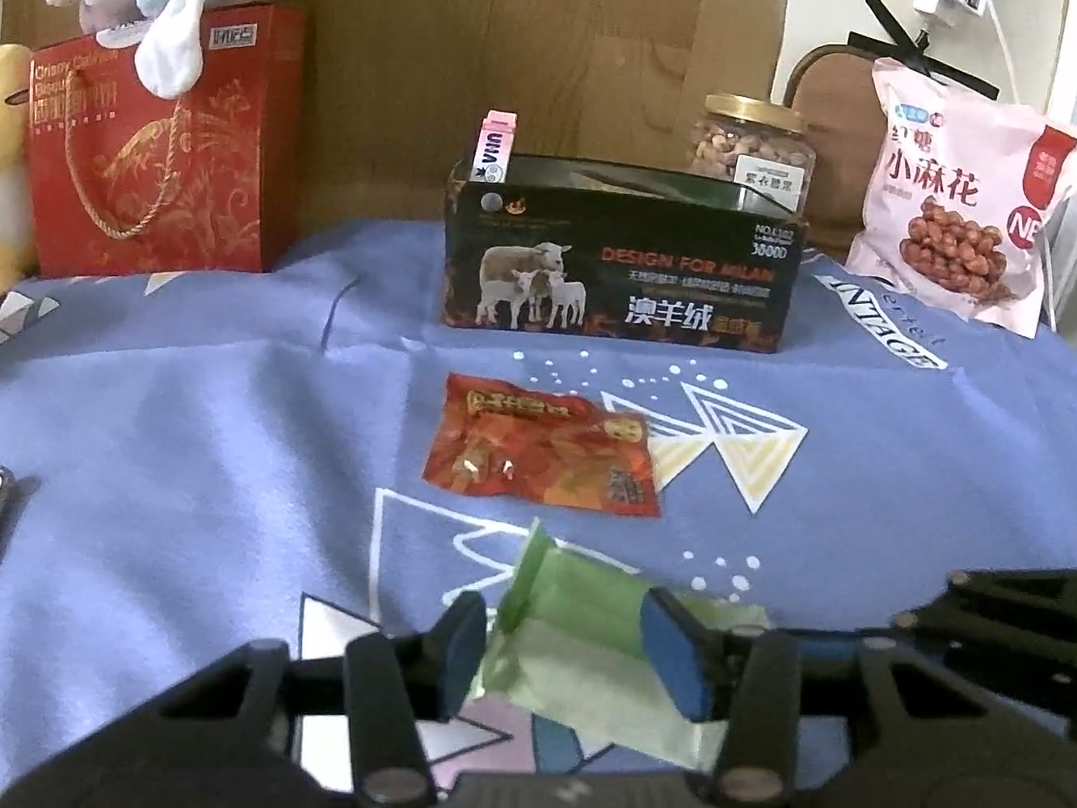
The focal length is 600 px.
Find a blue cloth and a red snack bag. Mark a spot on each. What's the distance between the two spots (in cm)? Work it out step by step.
Blue cloth: at (214, 447), depth ≈ 21.8 cm
Red snack bag: at (559, 451), depth ≈ 23.3 cm
Gap across the image ≈ 14.3 cm
Depth gap = 23.3 - 21.8 = 1.5 cm
Total distance = √(gap across the image² + depth gap²) = √(14.3² + 1.5²) = 14.4 cm
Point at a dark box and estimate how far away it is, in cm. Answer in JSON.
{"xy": [568, 246], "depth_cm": 30.2}
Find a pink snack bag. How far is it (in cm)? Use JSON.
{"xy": [972, 174], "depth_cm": 41.5}
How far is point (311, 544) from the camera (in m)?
0.19
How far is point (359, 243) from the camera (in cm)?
40.8
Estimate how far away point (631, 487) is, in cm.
23.4
